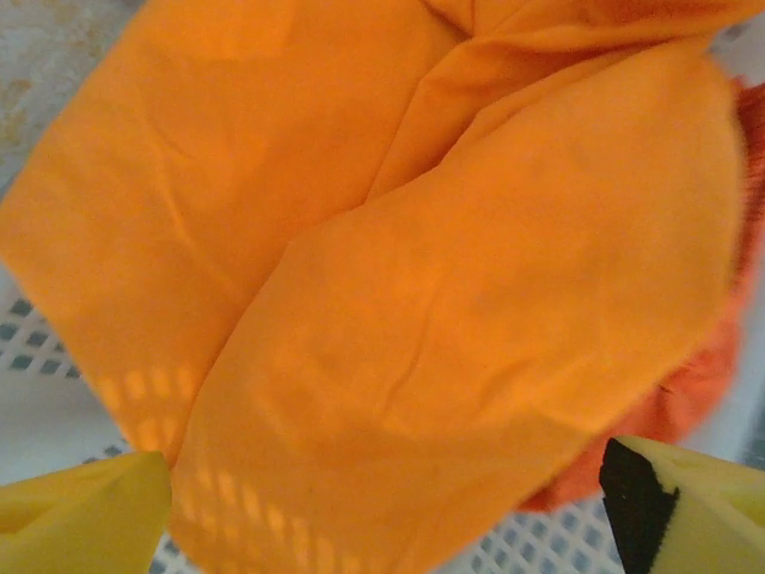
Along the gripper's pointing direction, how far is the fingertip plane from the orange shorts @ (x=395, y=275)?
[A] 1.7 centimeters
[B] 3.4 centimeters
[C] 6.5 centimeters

C

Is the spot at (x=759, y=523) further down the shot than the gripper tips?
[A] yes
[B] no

A

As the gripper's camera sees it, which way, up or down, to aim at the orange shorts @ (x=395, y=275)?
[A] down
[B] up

B

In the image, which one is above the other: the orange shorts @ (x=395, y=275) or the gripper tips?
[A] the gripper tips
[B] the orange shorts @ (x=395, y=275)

B

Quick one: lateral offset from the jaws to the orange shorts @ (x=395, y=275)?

Right by 0.4 centimeters.

